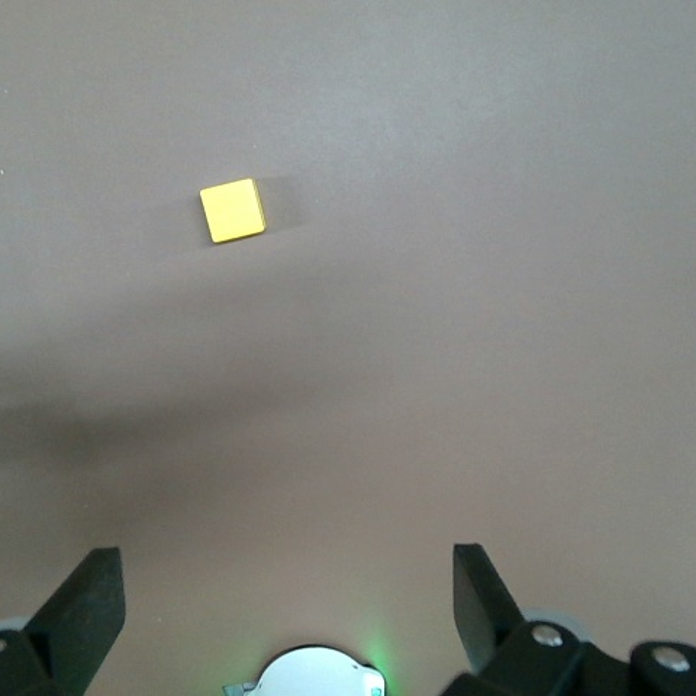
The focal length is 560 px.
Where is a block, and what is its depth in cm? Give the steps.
Location: (232, 209)
Opposite edges: (206, 217), (259, 204)
Size in pixels = √((259 - 206)² + (217 - 204)²) = 55 px
Physical size ≈ 5.3 cm
Depth = focal length × physical size / size in pixels = 560 × 5.3 / 55 = 54.0 cm
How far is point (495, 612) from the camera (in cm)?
11.5
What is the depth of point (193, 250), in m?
0.578
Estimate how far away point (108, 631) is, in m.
0.138
